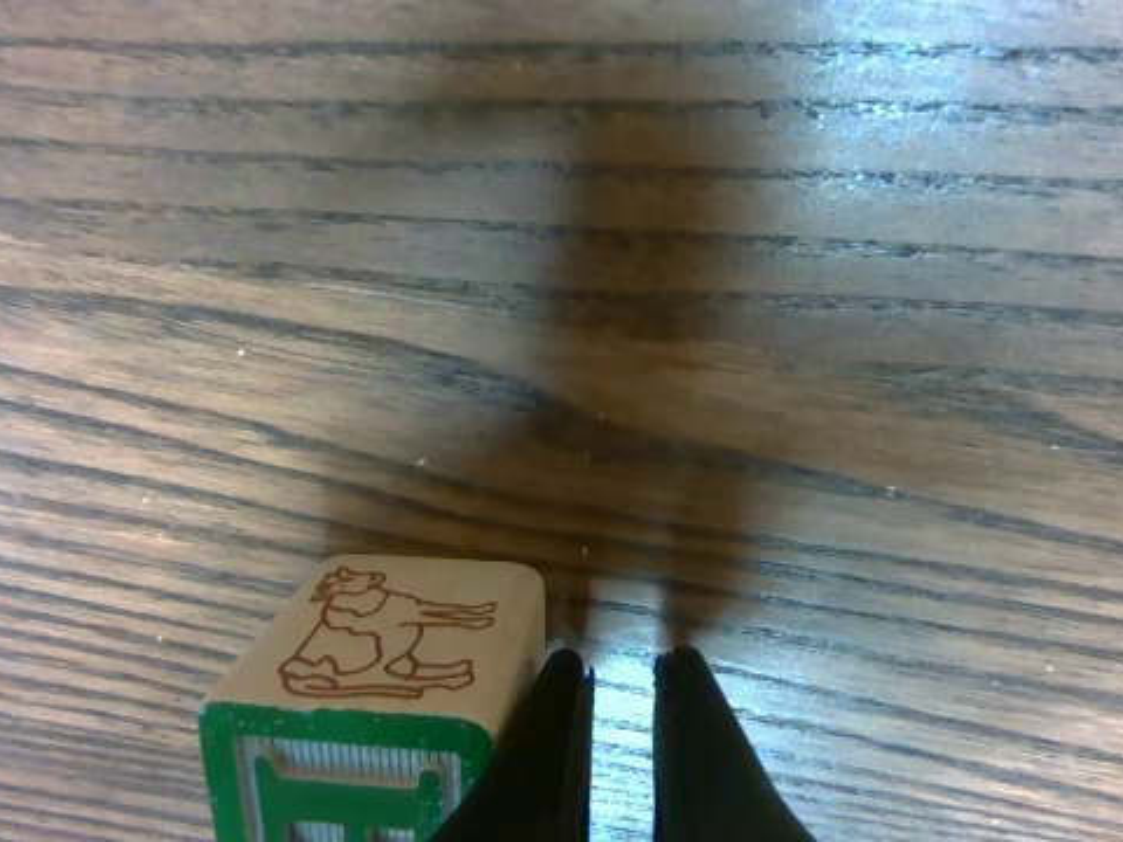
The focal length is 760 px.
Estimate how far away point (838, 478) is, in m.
0.093
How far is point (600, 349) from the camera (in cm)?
9.0
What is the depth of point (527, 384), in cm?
9.2
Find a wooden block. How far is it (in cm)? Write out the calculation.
Location: (354, 714)
Opposite edges: (207, 699), (515, 699)
Span in the image = 515 - 207 = 308 px
True span ≈ 3.1 cm
Depth = focal length × true span / span in the image = 760 × 3.1 / 308 = 7.6 cm
